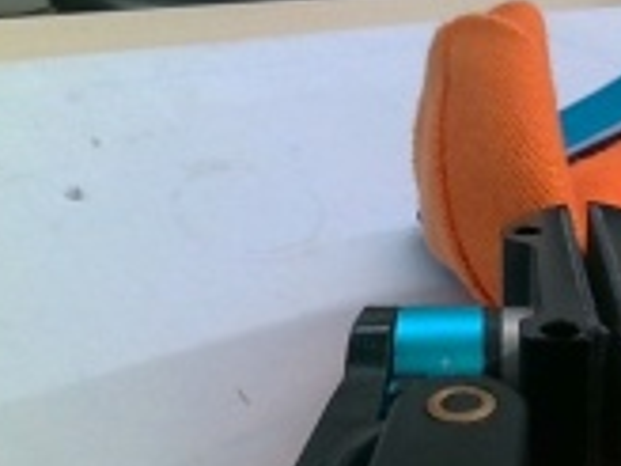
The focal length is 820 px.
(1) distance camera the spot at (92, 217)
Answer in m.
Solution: 0.281 meters
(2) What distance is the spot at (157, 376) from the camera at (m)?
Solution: 0.229 meters
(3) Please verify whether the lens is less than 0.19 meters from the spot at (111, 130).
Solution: No
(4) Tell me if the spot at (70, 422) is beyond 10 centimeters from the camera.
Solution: Yes
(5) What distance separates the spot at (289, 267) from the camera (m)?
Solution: 0.273 meters
